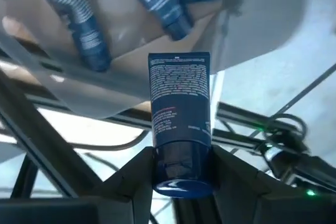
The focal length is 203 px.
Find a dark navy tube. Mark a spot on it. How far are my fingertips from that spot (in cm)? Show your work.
Where the fingertips would meet: pixel (181, 150), depth ≈ 11.0 cm
Dark navy tube: pixel (179, 107), depth ≈ 10.1 cm
Forward = object depth − fingertip depth = 10.1 − 11.0 = -0.9 cm
Right of the fingertips ≈ -0.2 cm
Down from the fingertips ≈ -2.3 cm
Total distance = √(forward² + right² + down²) = √((-0.9)² + (-0.2)² + (-2.3)²) = 2.5 cm
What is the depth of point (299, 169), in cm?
31.1
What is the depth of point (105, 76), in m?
0.232
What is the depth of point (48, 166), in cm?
13.5
